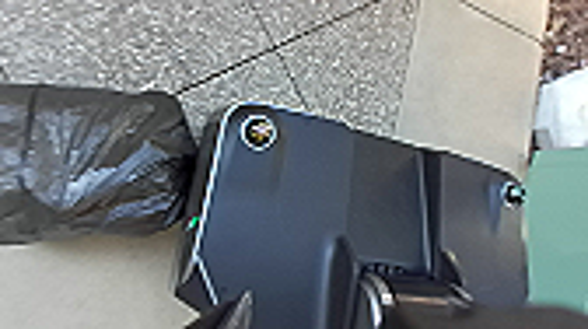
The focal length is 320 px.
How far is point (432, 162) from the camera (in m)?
0.631
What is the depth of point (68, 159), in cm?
46.1
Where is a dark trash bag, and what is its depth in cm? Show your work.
Location: (99, 148)
Opposite edges: (98, 92), (98, 229)
Size in pixels = 229 - 92 = 137 px
True size ≈ 21.5 cm
Distance from the camera = focal length * true size / size in pixels = 320 * 21.5 / 137 = 50.2 cm
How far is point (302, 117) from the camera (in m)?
0.523
